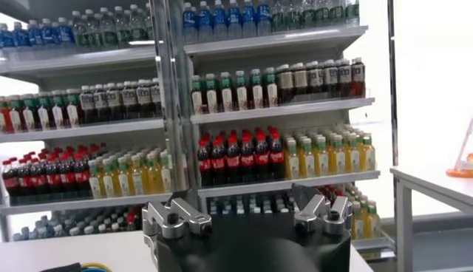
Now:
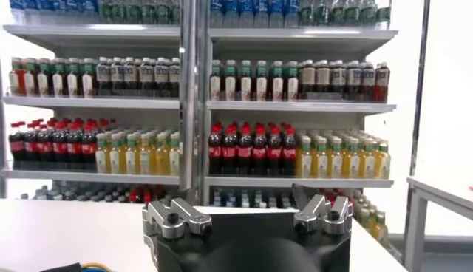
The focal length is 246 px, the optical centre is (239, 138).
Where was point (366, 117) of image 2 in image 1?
[349, 111]
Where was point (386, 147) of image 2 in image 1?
[369, 139]
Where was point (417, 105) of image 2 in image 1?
[393, 95]
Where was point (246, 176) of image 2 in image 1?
[237, 184]
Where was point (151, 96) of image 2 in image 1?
[136, 118]
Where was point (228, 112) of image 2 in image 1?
[213, 125]
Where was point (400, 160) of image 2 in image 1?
[387, 147]
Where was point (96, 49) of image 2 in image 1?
[77, 79]
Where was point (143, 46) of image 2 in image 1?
[123, 70]
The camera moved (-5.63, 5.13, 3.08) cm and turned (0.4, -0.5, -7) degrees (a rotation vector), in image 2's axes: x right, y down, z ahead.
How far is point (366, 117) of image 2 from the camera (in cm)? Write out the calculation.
Match in image 1: (349, 111)
Lens distortion: small
Corrected for the turn = (349, 111) rotated by (-0.4, 0.5, 7) degrees = (354, 126)
Parallax in x = 354 − 366 = -12 px
Pixels from centre = 354 − 239 = 115 px
Depth = (focal length × move right − pixels from centre × move ahead) ÷ parallax = (246 × (-5.63) − 115 × 3.08) ÷ (-12) = (-1384.98 − 354.2) ÷ (-12) = -1739.18 ÷ (-12) = 144.9 cm
